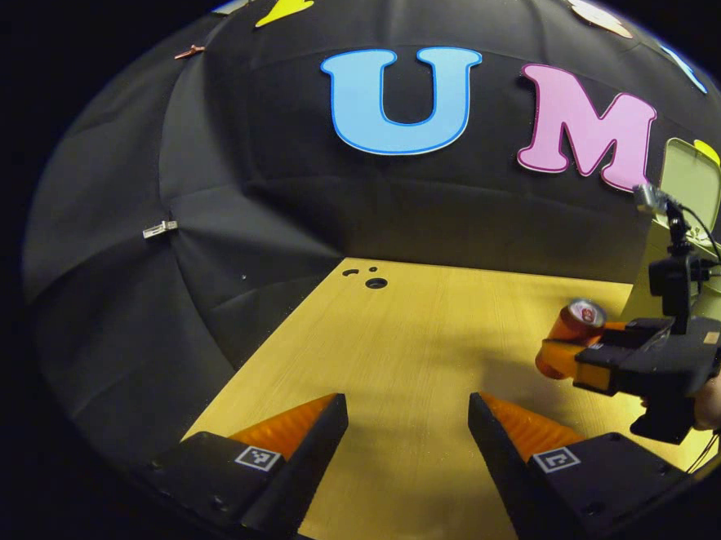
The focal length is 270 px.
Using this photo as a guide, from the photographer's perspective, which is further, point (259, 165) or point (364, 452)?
point (259, 165)

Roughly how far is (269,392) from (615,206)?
82.3cm

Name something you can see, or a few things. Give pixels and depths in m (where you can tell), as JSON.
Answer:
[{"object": "desktop", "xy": [403, 365], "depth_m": 0.376}, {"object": "bin", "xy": [713, 307]}, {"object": "pop can", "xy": [573, 330], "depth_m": 0.202}]

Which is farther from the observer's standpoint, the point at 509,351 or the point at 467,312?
the point at 467,312

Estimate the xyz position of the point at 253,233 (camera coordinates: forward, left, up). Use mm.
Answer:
(686, 303, 116)

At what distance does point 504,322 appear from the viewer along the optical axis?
448 millimetres

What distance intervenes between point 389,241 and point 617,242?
0.609 m

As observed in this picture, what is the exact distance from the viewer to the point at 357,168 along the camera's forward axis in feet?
1.833

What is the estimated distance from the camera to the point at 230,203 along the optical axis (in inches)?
25.30

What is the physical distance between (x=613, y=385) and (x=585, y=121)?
0.583 m

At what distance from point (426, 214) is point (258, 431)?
1.893ft

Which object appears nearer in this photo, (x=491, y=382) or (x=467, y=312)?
(x=491, y=382)

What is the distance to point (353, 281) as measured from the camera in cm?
65.3

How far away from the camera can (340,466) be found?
0.218 meters

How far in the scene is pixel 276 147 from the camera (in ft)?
1.881

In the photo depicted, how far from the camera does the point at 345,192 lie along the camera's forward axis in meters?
0.606

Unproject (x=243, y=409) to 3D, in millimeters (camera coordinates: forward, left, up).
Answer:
(296, 177, -218)

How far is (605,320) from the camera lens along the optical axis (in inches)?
7.43
